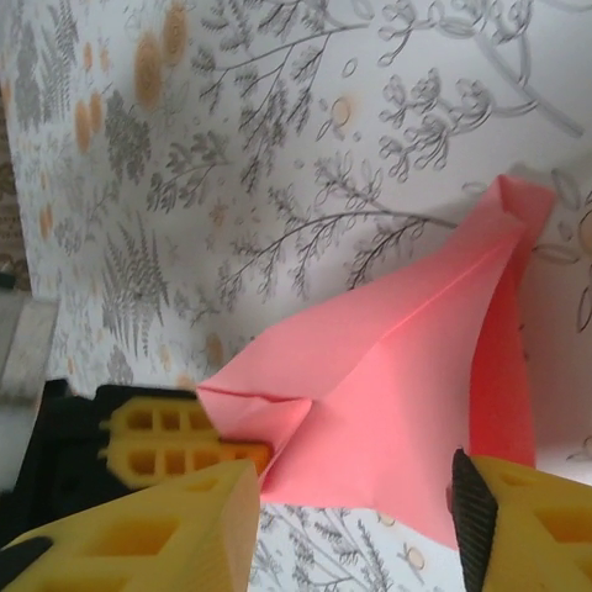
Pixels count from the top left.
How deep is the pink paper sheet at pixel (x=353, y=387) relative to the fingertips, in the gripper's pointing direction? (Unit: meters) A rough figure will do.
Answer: About 0.06 meters.
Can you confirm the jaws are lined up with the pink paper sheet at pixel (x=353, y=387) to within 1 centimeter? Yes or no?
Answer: no
